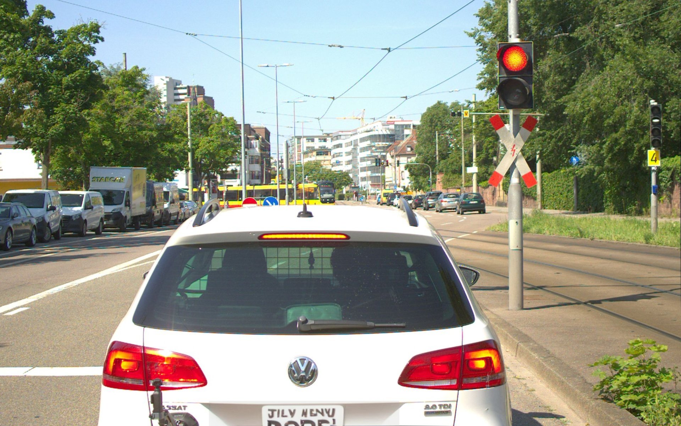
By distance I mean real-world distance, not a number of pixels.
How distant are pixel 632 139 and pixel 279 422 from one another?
49.3 metres

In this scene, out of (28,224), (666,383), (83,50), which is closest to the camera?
(666,383)

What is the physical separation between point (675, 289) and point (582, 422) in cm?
894

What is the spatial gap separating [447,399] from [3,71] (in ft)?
146

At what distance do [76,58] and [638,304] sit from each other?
4420cm

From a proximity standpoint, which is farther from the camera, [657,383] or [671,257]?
[671,257]

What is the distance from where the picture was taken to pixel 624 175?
54.8m

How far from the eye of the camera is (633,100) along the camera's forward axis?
52328 mm

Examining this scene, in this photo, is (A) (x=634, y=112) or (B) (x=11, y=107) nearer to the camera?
(B) (x=11, y=107)

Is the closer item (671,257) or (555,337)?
(555,337)

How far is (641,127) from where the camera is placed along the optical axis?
167ft

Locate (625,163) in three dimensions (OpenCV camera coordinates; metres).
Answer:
(12.68, -1.98, 53.69)

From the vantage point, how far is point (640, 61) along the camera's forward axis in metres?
53.3

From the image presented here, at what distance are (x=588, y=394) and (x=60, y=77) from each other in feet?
162

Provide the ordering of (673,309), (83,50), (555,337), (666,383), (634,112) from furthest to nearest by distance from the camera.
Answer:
(83,50)
(634,112)
(673,309)
(555,337)
(666,383)

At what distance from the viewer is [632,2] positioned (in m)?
55.5

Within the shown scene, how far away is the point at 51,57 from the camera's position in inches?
2202

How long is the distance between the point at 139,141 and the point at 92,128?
19079 millimetres

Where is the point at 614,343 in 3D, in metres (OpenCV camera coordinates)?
(2.47, 1.20, 10.84)

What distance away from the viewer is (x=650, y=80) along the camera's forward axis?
168ft

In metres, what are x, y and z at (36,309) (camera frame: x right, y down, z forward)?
(-4.01, 1.32, 16.17)

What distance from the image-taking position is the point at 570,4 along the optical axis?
181 ft

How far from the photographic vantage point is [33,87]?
46.8 meters
